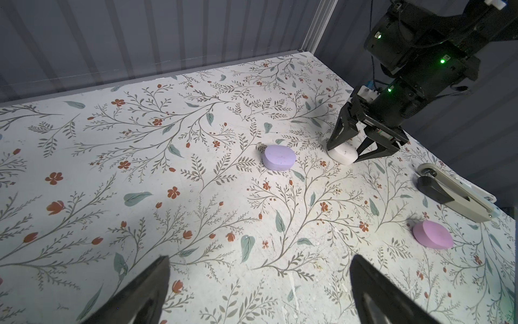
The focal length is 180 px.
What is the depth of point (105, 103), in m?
0.313
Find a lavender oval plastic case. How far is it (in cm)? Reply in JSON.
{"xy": [279, 158], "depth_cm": 31.6}
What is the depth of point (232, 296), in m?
0.217
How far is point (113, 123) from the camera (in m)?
0.297
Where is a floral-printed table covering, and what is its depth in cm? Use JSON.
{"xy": [135, 177], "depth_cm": 26.1}
